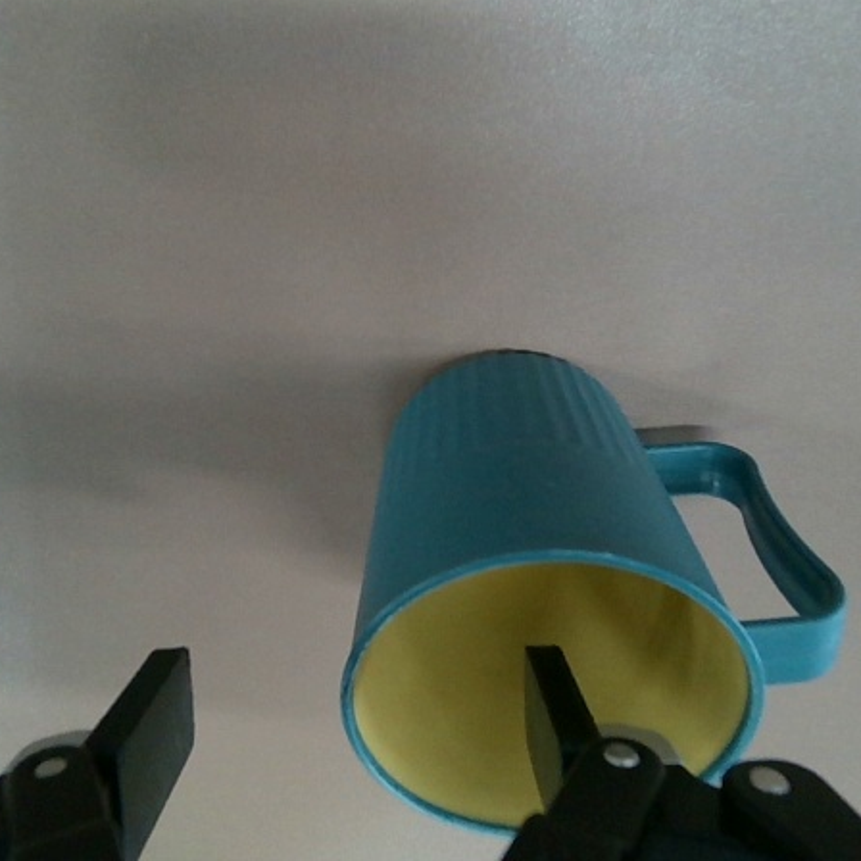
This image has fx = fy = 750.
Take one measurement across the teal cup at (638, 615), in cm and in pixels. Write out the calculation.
Real size ~ 9.8 cm
Edges: (368, 564), (837, 653)
Size in pixels = sqrt((837 - 368)**2 + (653 - 564)**2) = 477 px
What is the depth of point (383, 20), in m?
0.171
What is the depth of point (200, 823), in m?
0.307
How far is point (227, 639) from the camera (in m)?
0.259
